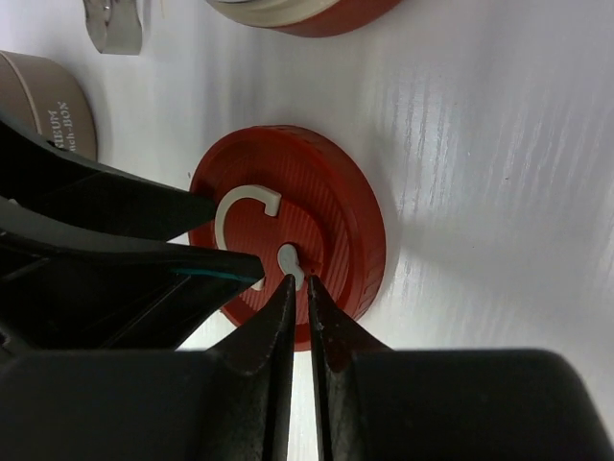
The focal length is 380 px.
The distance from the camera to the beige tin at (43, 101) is 10.0 inches.
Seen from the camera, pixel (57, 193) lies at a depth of 6.4 inches.
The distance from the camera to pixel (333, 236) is 6.6 inches.
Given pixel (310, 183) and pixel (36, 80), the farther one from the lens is pixel (36, 80).
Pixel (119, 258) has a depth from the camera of 4.7 inches.
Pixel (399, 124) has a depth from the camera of 6.1 inches.
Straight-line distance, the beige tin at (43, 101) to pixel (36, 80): 0.6 inches.
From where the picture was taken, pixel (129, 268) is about 5.0 inches away.
